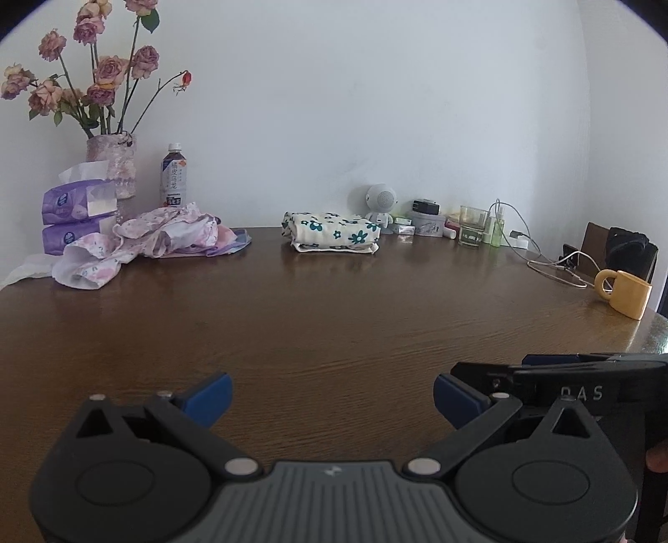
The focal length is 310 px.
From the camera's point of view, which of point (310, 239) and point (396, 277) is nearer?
point (396, 277)

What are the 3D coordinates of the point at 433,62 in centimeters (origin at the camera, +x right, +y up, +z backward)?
(31.4, 75.1, -71.6)

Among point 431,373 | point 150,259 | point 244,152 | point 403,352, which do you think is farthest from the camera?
point 244,152

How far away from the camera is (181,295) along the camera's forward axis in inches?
13.13

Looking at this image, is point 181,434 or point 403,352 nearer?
point 181,434

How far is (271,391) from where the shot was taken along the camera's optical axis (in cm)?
20.5

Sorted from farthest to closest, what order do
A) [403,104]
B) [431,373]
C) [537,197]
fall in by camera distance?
[537,197]
[403,104]
[431,373]

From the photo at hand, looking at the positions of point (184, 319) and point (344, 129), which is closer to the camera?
point (184, 319)

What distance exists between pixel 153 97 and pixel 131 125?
4.17 inches

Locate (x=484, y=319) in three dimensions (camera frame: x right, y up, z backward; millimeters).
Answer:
(184, -20, -347)

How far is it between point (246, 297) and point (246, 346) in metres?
0.11

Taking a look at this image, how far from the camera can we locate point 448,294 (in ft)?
1.36

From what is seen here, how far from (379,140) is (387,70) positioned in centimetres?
22.6

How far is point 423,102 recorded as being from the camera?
0.77m

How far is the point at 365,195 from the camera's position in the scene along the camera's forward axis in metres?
0.83

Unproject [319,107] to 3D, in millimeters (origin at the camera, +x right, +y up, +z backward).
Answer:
(-37, 505, -688)

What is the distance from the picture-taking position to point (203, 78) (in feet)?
1.82

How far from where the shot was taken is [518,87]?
82.9 centimetres

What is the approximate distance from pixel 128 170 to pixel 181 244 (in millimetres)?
292

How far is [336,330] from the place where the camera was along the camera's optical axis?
294mm

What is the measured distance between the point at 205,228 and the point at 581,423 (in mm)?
536

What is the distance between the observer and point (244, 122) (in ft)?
2.11

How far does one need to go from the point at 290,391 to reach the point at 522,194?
1237 mm
